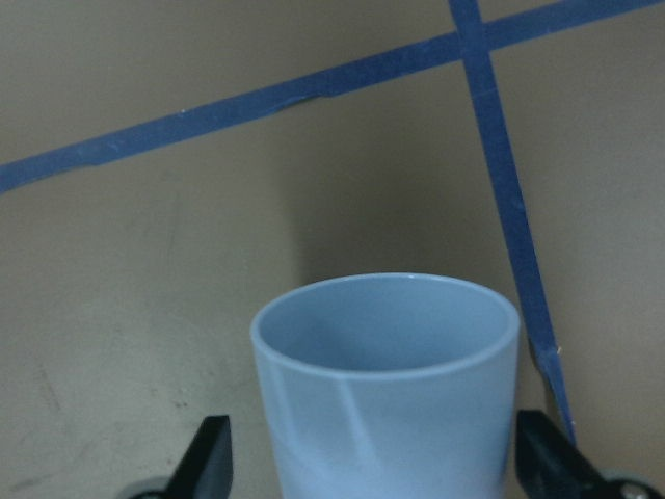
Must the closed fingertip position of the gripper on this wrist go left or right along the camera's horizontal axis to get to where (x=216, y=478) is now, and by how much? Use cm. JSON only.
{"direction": "left", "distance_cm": 4.3}

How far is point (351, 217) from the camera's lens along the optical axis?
0.183 metres

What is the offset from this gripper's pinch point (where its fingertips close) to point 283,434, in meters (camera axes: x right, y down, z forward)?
(-0.026, -0.007, -0.028)

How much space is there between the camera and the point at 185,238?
18.4cm

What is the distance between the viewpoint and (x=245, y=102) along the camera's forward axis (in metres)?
0.176

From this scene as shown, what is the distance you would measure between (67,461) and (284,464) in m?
0.114

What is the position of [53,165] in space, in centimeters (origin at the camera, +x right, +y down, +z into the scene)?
(-10.5, -3.1, 18.0)

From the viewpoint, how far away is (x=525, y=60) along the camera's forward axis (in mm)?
174

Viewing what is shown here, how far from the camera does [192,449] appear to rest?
0.409ft

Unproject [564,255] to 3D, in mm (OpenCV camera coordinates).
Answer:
(88, 2, 186)

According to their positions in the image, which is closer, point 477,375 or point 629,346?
point 477,375

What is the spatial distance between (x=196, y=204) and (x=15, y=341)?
3.61 inches

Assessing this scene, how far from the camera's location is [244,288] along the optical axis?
0.187 metres

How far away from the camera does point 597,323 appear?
0.190m

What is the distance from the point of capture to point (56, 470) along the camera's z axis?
0.198 meters

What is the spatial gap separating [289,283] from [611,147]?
131 millimetres

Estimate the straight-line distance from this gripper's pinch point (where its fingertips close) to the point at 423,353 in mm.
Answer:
31

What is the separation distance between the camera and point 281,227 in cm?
18.4

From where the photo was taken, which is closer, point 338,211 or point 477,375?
point 477,375

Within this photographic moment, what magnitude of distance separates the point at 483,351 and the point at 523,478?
4.5 cm

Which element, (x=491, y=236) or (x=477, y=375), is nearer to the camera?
(x=477, y=375)

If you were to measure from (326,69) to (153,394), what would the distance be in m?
0.143

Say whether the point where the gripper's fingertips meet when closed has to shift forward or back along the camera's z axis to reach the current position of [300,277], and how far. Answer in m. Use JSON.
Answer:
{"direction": "forward", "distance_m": 0.026}

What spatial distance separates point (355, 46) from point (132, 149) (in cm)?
9.0

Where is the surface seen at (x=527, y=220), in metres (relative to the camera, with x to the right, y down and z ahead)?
(0.073, -0.011, 0.184)
